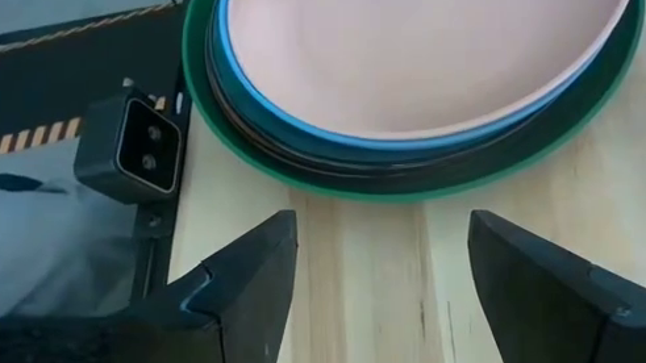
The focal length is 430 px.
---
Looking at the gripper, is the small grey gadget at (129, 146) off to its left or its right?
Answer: left
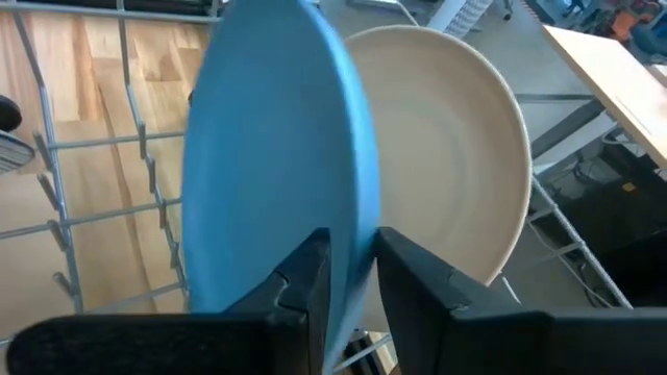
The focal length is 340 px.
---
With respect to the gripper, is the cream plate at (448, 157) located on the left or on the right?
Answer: right
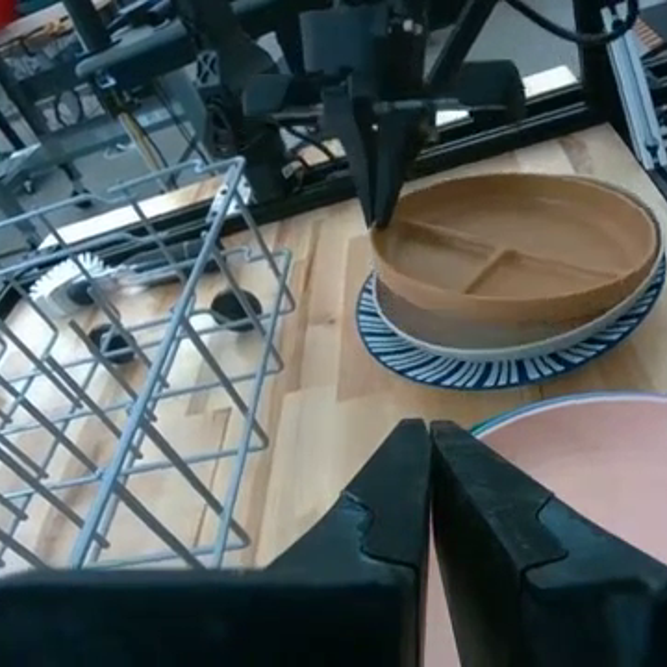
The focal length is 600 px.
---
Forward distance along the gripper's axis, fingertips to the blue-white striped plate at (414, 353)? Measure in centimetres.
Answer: about 26.7 centimetres
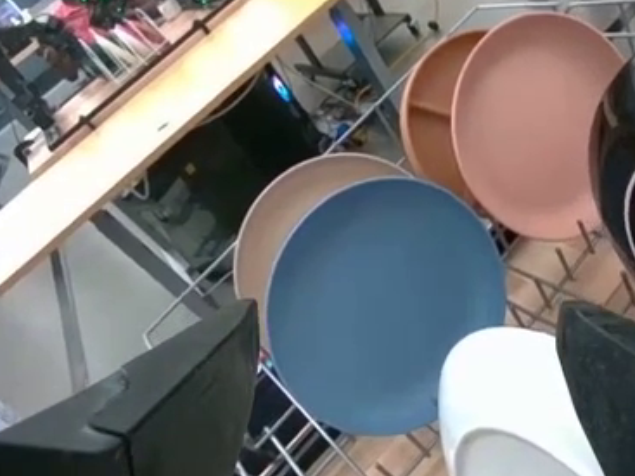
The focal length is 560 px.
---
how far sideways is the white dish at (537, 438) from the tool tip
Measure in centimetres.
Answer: right: 6.2 centimetres
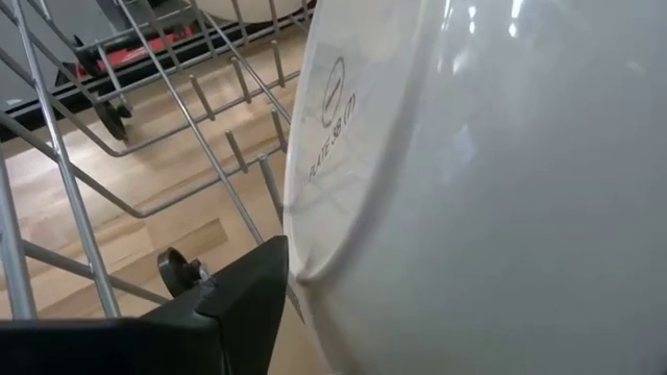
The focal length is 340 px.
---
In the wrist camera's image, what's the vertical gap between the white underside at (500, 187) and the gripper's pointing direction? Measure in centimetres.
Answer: up: 3.6 centimetres
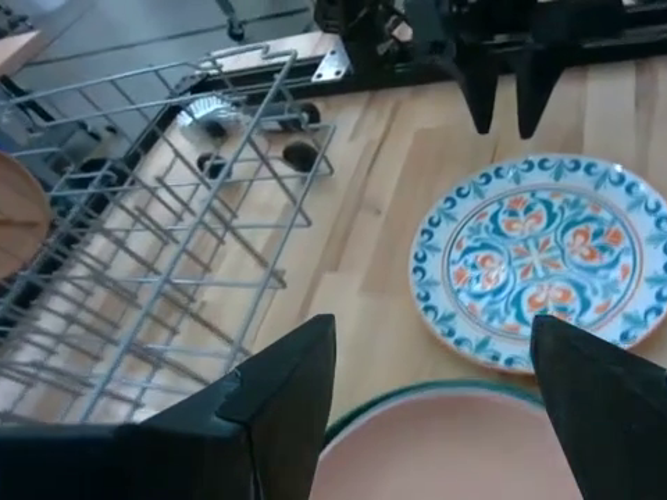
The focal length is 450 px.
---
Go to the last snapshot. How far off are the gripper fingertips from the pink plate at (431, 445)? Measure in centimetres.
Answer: about 18.0 centimetres
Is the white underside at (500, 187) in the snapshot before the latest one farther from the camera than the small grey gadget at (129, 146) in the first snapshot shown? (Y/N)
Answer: N
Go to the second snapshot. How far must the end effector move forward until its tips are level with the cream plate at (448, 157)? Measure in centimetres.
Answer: about 9.8 centimetres
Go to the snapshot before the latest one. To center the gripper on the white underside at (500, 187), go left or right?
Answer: right
